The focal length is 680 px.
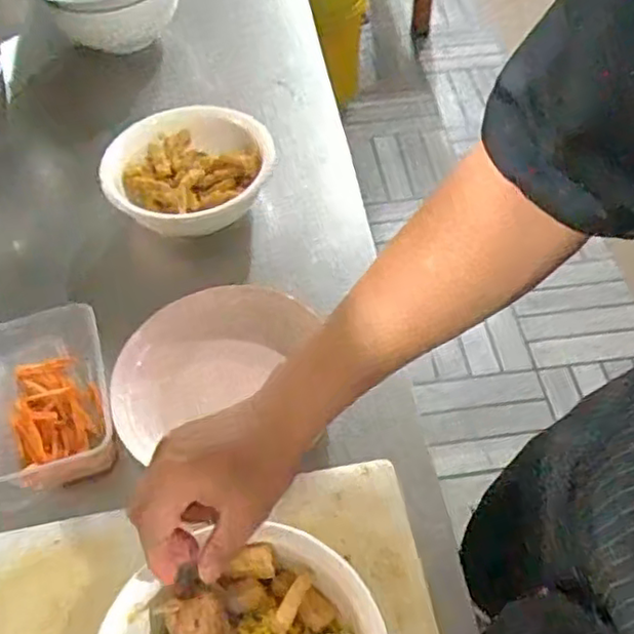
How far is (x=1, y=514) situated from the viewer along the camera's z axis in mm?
640

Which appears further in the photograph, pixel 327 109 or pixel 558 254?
pixel 327 109

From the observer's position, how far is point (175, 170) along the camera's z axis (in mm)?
856

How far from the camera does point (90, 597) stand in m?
0.563

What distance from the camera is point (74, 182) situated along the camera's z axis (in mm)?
1012

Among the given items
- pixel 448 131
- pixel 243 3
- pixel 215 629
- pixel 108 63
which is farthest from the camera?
pixel 448 131

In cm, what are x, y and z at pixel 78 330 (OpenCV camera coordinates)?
(-24.3, 1.4, 68.8)

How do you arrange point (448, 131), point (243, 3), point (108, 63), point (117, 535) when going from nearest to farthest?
1. point (117, 535)
2. point (108, 63)
3. point (243, 3)
4. point (448, 131)

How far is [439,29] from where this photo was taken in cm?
232.4

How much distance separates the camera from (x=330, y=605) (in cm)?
51.2

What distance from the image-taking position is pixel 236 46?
3.961 feet

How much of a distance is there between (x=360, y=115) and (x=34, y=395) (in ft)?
5.753

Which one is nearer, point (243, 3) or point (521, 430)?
point (521, 430)

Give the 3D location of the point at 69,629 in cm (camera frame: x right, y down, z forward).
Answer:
(-20.2, 25.5, 55.2)

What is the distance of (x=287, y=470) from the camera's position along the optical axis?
1.475ft

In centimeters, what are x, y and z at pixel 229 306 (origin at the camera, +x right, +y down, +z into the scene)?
(-9.5, -1.2, 72.9)

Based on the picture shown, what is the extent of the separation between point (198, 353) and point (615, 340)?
452 millimetres

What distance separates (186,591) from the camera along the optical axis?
48.1 centimetres

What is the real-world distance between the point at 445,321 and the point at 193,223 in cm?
41.5

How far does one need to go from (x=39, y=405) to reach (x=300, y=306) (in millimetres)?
288

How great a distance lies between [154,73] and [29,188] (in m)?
0.326

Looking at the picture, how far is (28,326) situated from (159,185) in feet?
0.837
